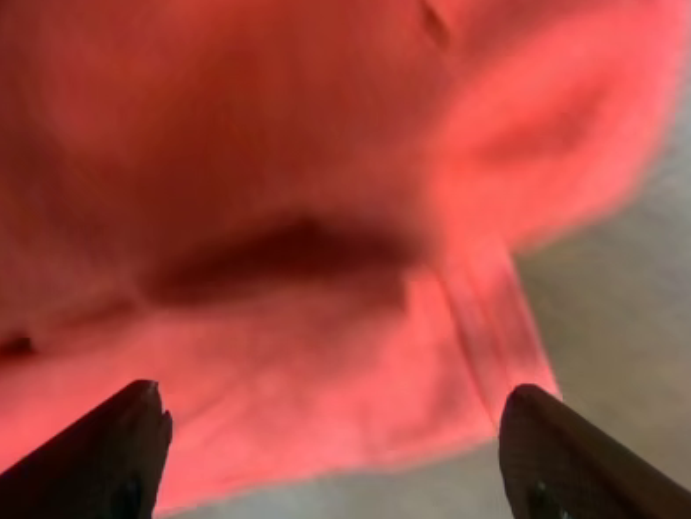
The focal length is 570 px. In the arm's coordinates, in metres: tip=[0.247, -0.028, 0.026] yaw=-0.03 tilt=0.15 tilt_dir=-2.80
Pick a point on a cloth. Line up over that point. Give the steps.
Cloth: at (250, 231)
Where the gripper would land: (355, 284)
Gap right in the picture ≈ -0.022 m
Gap up in the picture ≈ 0.012 m
Picture right, in the arm's axes = (cos(yaw), sin(yaw)) = (cos(-0.03), sin(-0.03)) = (1.000, -0.030)
Picture up, in the arm's axes = (-sin(yaw), cos(yaw)) = (0.030, 1.000)
Move = gap right × picture right + gap up × picture up = -0.022 × (1.000, -0.030) + 0.012 × (0.030, 1.000) = (-0.022, 0.013) m
Target = tip + move = (0.247, -0.028) + (-0.022, 0.013) = (0.225, -0.015) m
Length of the move = √((-0.022)² + 0.013²) = 0.026 m
Already lined up (within 0.02 m)? 0.026 ≥ 0.02, so no
